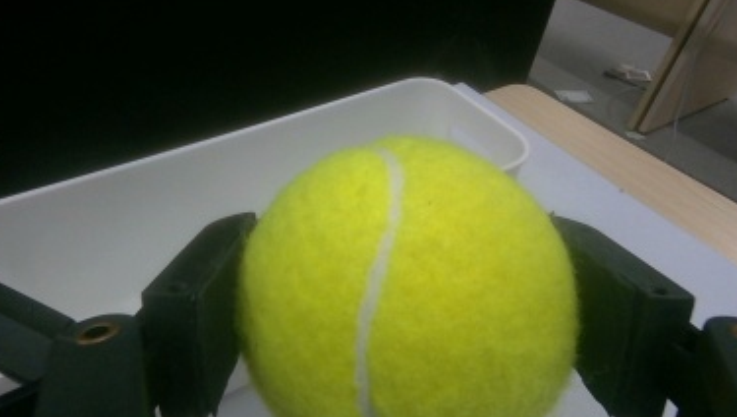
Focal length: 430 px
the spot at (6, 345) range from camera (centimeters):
8
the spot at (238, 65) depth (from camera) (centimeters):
111
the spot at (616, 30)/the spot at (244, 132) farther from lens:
spot at (616, 30)
